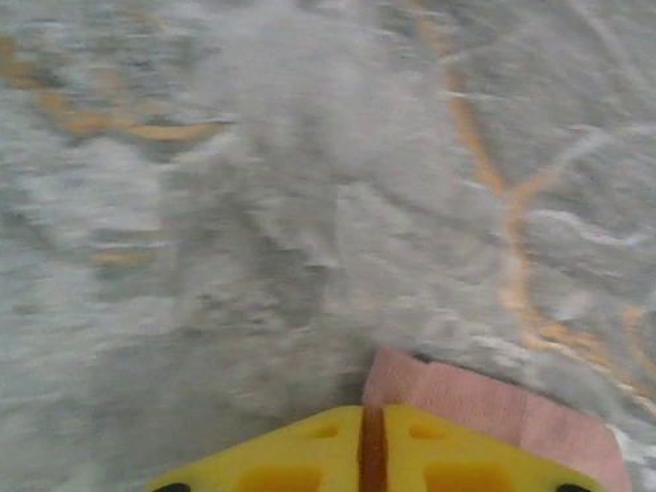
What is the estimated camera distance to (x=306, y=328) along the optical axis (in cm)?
9.2

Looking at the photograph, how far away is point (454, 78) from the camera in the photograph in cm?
9.3

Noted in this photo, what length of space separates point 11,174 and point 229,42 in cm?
4.0

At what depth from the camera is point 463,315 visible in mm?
96

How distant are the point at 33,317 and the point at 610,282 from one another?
105mm

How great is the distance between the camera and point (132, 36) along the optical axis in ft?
0.279

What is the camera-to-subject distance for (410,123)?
92 millimetres

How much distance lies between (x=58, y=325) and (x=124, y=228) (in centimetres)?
1.9

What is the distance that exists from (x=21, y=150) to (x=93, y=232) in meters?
0.017

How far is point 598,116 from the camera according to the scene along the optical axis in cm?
9.7

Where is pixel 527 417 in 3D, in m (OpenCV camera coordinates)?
(0.039, 0.033, 0.098)

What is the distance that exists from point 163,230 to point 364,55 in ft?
0.150

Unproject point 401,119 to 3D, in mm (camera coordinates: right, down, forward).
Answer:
(13, -23, 92)

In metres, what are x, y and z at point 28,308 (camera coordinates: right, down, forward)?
(-0.048, 0.010, 0.086)

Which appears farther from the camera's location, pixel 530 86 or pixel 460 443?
pixel 530 86

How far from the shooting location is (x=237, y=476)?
68 millimetres

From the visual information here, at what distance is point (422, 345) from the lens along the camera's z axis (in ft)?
0.313

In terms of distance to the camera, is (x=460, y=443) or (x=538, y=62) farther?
(x=538, y=62)

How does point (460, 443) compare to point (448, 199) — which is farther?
point (448, 199)

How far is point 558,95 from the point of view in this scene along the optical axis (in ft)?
0.313

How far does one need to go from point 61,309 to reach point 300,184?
0.044 metres
